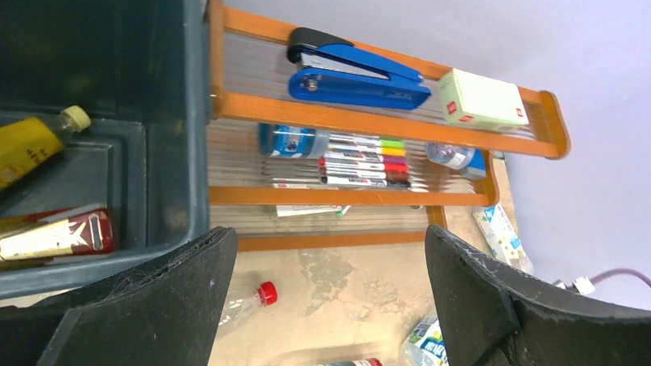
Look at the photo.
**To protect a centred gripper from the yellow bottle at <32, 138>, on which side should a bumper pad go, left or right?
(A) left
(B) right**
A

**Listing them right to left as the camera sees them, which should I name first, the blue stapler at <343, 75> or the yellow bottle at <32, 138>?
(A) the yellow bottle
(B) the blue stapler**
B

